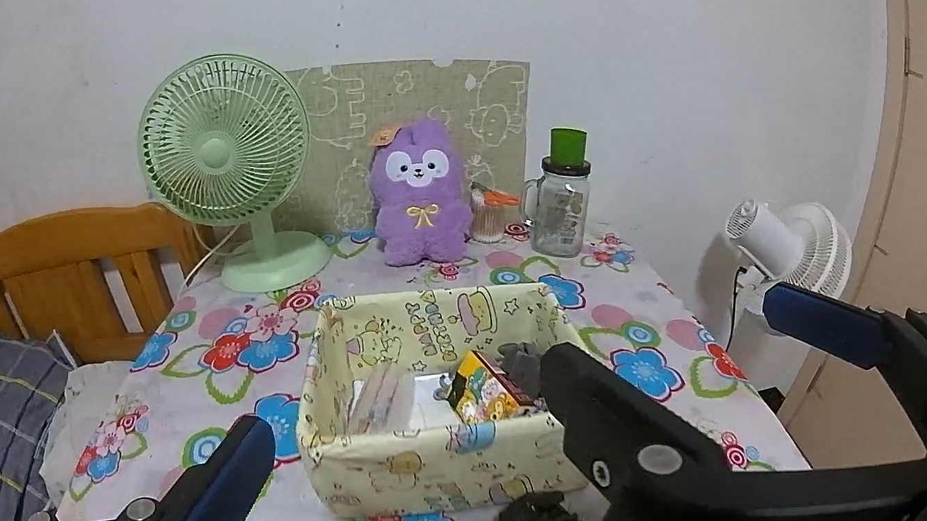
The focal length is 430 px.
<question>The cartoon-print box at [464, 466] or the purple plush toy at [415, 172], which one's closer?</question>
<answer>The nearer one is the cartoon-print box.</answer>
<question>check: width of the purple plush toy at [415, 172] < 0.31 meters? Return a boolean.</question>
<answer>true</answer>
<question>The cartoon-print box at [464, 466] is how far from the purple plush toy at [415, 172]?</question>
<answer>Approximately 0.443 meters.</answer>
